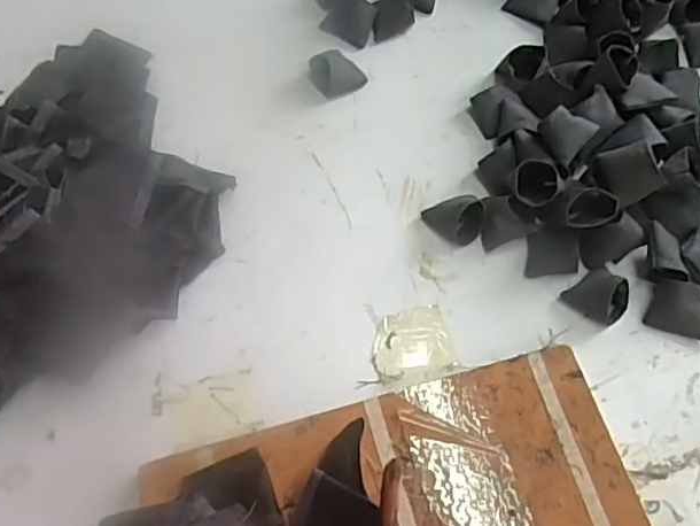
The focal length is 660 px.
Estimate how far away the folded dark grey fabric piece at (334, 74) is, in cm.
52.6
